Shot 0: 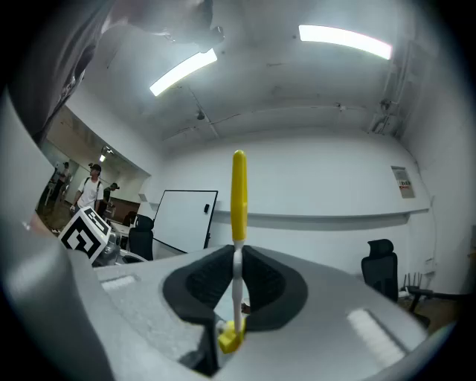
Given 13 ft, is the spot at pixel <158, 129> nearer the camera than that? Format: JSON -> {"estimate": true}
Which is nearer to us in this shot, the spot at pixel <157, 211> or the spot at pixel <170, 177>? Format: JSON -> {"estimate": "spot at pixel <157, 211>"}
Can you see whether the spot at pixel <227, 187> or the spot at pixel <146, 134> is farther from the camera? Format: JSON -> {"estimate": "spot at pixel <146, 134>"}
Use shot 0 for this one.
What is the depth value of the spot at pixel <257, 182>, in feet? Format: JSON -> {"estimate_ft": 5.5}
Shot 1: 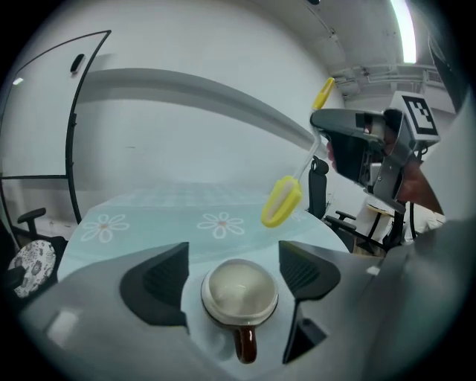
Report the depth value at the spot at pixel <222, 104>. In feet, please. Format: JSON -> {"estimate_ft": 2.8}
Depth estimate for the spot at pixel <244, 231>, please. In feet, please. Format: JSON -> {"estimate_ft": 1.1}
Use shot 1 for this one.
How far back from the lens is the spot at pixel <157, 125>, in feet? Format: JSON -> {"estimate_ft": 2.1}
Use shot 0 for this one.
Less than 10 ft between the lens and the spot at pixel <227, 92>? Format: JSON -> {"estimate": true}
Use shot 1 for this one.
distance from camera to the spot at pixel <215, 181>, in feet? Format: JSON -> {"estimate_ft": 3.2}
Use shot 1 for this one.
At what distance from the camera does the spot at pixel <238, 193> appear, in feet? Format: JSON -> {"estimate_ft": 2.5}
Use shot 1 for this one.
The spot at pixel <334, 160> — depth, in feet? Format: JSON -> {"estimate_ft": 0.5}
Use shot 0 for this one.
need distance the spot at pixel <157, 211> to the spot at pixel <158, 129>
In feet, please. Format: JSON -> {"estimate_ft": 7.8}
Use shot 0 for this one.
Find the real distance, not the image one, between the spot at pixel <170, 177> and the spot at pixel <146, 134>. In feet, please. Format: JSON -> {"estimate_ft": 4.6}
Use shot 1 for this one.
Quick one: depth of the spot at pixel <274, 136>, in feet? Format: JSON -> {"estimate_ft": 3.9}
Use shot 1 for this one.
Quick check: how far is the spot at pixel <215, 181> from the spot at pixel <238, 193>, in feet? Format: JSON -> {"estimate_ft": 1.0}
